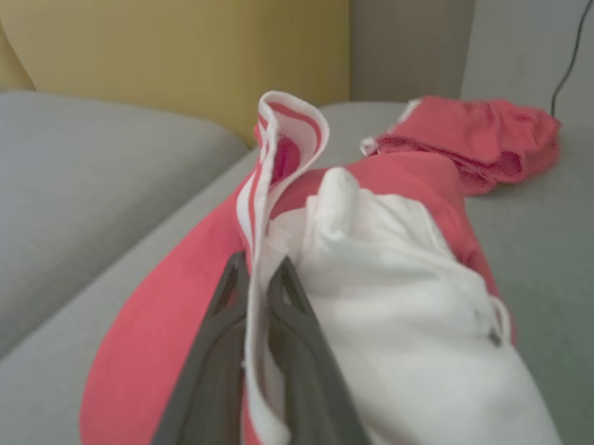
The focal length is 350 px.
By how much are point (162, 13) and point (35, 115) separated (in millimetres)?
388

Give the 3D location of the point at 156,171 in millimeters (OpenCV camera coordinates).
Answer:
(-219, -81, 523)

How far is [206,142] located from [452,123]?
1.313 feet

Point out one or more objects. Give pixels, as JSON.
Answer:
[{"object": "garment", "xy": [399, 282]}]

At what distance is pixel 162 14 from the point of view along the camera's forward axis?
61.1 centimetres

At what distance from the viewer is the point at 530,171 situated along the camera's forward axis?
1.127 ft

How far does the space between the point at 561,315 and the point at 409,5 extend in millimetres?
665

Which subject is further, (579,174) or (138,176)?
(138,176)

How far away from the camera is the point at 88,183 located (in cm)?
47.9

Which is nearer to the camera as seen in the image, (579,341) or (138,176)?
(579,341)

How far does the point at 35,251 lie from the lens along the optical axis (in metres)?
0.404

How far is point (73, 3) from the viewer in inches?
28.94

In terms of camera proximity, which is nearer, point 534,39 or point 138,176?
point 138,176

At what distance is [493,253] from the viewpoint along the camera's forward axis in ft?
0.909

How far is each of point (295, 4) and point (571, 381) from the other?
2.066 ft

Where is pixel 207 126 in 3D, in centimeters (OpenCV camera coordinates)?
(-16.5, -17.9, 63.2)

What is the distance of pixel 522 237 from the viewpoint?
0.951ft

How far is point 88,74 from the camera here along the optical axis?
0.858 metres
